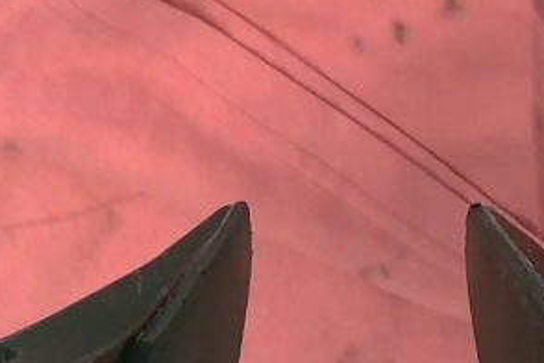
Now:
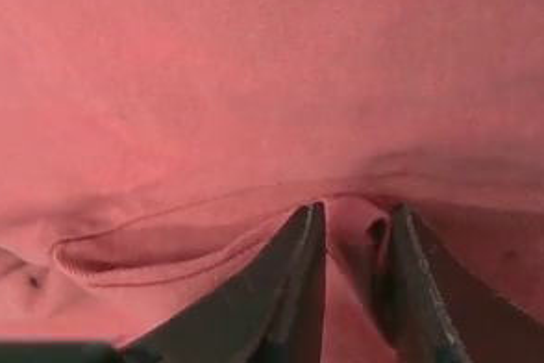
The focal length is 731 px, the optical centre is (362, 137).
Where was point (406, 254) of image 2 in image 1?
on the gripper
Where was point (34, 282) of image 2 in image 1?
out of view
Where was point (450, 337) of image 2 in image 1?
on the gripper
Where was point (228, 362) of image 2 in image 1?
on the gripper
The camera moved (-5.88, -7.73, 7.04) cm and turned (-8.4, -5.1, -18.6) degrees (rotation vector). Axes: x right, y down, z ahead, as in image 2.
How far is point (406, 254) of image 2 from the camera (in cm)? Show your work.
Same point in image 1: it moves with the camera, so can't triangulate
Depth by eye ≈ 11.8 cm
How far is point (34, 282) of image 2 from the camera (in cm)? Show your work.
Same point in image 1: out of view, so can't triangulate
Depth by eye ≈ 19.8 cm
